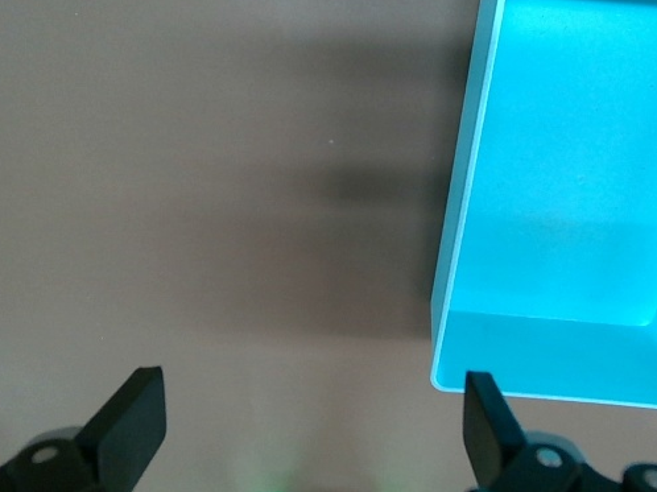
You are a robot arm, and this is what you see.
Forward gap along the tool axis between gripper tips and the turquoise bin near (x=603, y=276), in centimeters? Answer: 31.0 centimeters
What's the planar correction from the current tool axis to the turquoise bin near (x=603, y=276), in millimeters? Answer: right 250 millimeters and down 50 millimeters
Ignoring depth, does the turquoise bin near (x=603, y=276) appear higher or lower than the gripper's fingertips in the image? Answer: higher
